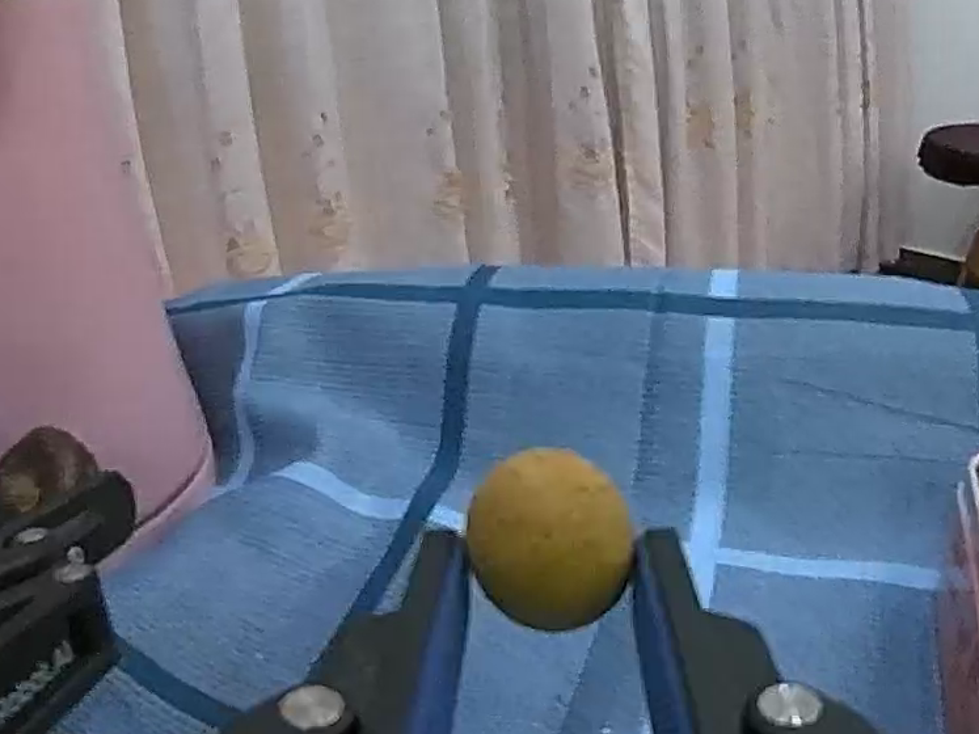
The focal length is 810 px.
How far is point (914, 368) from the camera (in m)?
0.274
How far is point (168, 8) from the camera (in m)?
0.875
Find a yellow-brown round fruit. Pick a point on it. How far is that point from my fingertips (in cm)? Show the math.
Where the fingertips would meet: at (547, 576), depth ≈ 12.9 cm
Yellow-brown round fruit: at (548, 524), depth ≈ 11.4 cm
Forward = object depth − fingertip depth = 11.4 − 12.9 = -1.5 cm
Right of the fingertips ≈ 0.0 cm
Down from the fingertips ≈ -1.2 cm
Total distance = √(forward² + right² + down²) = √((-1.5)² + 0.0² + (-1.2)²) = 1.9 cm
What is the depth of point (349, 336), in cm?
34.4
